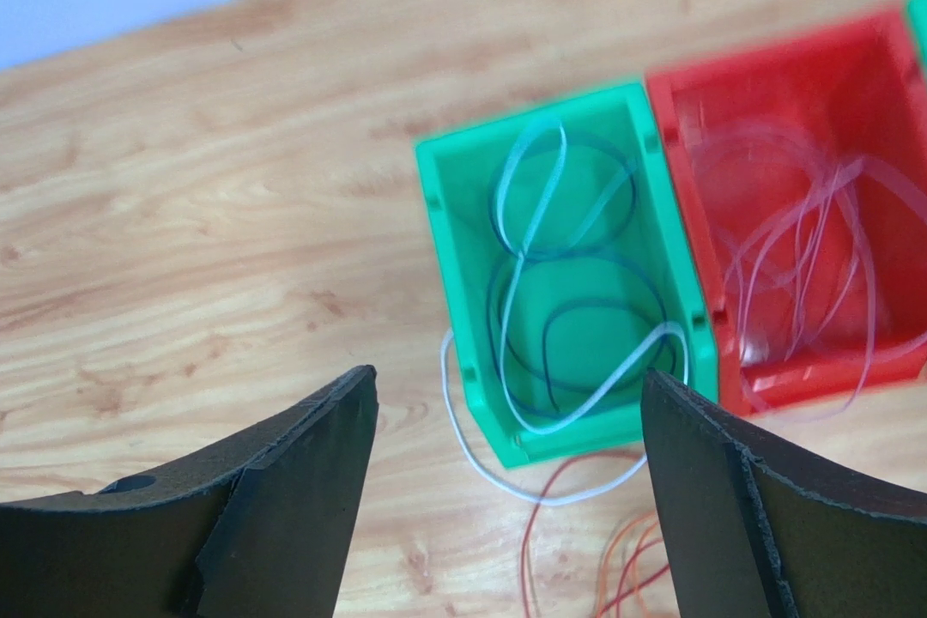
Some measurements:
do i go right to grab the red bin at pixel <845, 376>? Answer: Yep.
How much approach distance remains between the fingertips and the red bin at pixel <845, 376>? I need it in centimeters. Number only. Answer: 7.4
